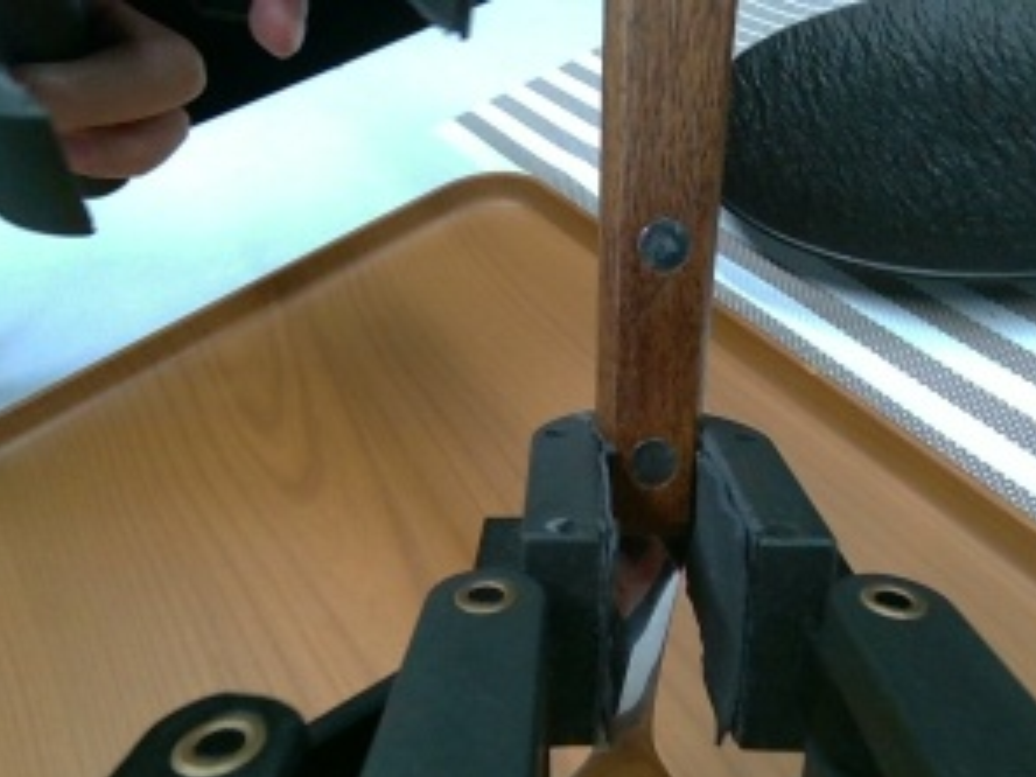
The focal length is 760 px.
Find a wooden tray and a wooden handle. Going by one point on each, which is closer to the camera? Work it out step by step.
Wooden tray: pixel (180, 537), depth ~ 24.2 cm
Wooden handle: pixel (666, 43), depth ~ 7.5 cm
Depths: 7.5 < 24.2
Closer to the camera: wooden handle
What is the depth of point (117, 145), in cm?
20.9
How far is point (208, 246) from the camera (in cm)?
36.4
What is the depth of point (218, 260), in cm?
35.3
